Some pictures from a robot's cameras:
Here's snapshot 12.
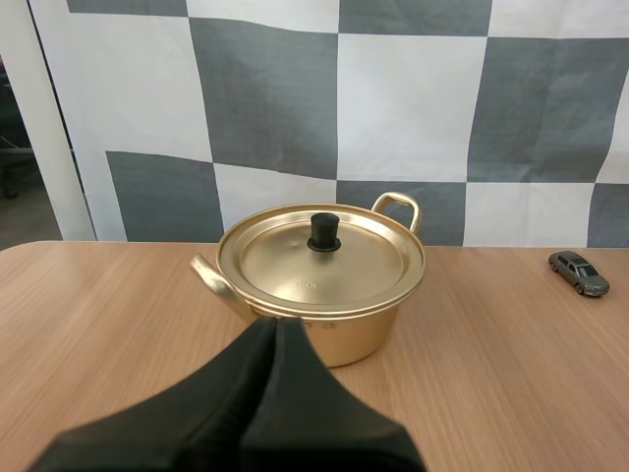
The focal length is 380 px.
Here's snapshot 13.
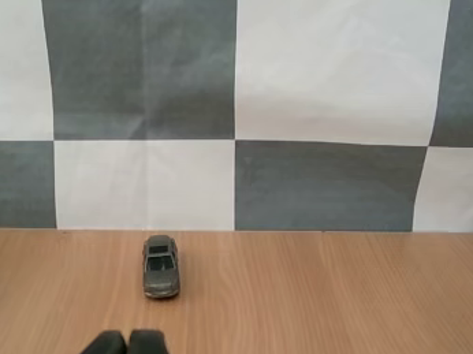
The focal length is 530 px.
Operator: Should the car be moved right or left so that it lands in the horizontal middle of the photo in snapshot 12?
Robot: left
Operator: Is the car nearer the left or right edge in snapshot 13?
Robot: left
